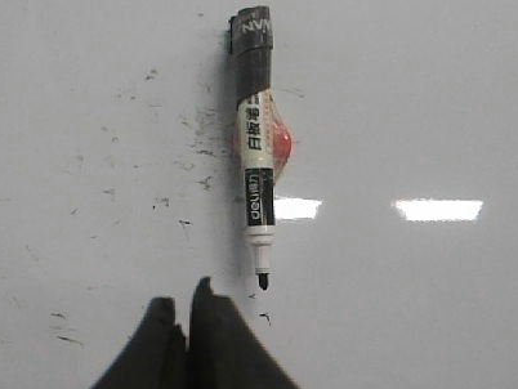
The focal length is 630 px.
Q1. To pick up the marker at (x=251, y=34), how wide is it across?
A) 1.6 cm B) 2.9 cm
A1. A)

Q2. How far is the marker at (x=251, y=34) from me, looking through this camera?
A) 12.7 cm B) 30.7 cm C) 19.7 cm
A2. B)

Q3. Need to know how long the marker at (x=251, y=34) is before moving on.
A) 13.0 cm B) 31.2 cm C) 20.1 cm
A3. A)

